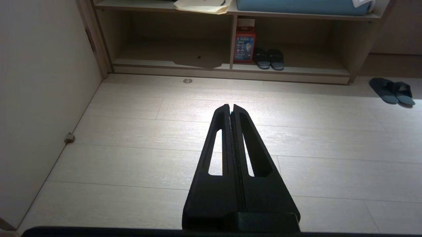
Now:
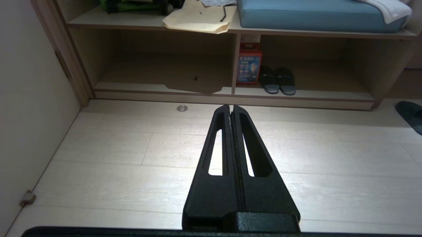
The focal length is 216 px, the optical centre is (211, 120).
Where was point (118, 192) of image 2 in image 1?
[139, 137]
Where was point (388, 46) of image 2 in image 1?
[360, 29]
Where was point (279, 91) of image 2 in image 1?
[269, 67]
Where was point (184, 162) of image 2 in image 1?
[190, 117]
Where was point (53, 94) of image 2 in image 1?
[83, 63]
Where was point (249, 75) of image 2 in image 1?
[245, 53]
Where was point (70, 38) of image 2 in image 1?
[97, 18]
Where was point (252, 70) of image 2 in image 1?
[247, 49]
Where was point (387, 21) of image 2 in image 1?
[355, 6]
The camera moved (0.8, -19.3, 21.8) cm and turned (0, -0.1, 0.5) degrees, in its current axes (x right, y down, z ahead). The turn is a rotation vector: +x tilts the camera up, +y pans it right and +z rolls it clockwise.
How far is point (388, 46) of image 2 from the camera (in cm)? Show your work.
In image 1: (360, 29)
Lens distortion: small
Without the rotation = (360, 29) rotated by (0, 0.1, -0.5) degrees = (360, 28)
Disparity in x = 360 − 388 = -28 px
Pixels from centre = 360 − 211 = 149 px
Depth = (focal length × move right − pixels from centre × move ahead) ÷ disparity = (216 × 0.8 − 149 × 21.8) ÷ (-28) = (172.8 − 3248.2) ÷ (-28) = -3075.4 ÷ (-28) = 109.8 cm
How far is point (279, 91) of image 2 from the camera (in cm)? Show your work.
In image 1: (269, 67)
Lens distortion: small
Without the rotation = (269, 67) rotated by (0, 0.1, -0.5) degrees = (269, 66)
Disparity in y = 66 − 91 = -25 px
Pixels from centre = 66 − 120 = -54 px
Depth = (focal length × move down − pixels from centre × move ahead) ÷ disparity = (216 × (-19.3) − (-54) × 21.8) ÷ (-25) = (-4168.8 − (-1177.2)) ÷ (-25) = -2991.6 ÷ (-25) = 119.7 cm
